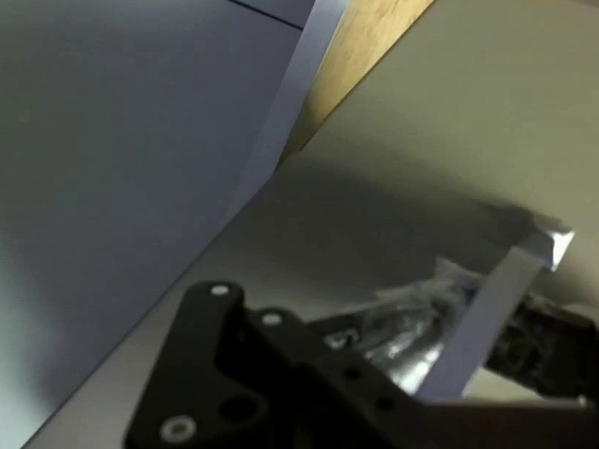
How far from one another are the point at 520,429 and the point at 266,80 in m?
0.417

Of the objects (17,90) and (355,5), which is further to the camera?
(17,90)

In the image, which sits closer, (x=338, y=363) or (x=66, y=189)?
(x=338, y=363)

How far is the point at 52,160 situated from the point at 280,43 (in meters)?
0.284

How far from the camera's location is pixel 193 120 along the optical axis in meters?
0.498

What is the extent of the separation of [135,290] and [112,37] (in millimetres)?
248

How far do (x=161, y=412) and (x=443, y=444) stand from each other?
4.4 cm

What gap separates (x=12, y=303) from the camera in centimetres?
61.0

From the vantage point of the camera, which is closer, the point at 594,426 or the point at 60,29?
the point at 594,426

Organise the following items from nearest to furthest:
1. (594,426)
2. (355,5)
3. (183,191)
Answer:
(594,426)
(355,5)
(183,191)

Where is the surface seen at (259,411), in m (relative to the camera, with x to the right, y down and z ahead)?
(-0.006, 0.030, 0.086)

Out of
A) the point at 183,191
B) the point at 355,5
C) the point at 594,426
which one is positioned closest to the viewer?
the point at 594,426

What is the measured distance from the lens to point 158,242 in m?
0.518

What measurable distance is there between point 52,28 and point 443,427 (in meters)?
0.611

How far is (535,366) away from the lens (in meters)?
0.131

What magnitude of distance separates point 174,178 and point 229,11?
0.157 meters

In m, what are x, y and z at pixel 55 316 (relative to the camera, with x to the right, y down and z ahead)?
(-0.258, 0.098, 0.580)

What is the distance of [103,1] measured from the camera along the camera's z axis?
1.772 feet

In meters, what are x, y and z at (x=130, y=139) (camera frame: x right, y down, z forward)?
(-0.163, -0.083, 0.531)

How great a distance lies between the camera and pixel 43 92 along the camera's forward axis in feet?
1.900

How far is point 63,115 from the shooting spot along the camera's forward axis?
0.569 meters

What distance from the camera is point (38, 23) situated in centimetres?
57.9

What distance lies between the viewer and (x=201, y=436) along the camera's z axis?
80 mm
